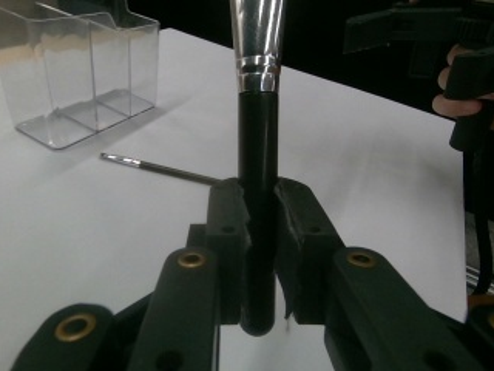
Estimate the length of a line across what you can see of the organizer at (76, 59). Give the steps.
Real span ≈ 12.9 cm
Opposite edges: (0, 74), (156, 74)
Span in pixels = 156 - 0 = 156 px
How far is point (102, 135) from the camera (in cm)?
29.5
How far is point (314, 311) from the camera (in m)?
0.070
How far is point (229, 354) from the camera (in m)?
0.162
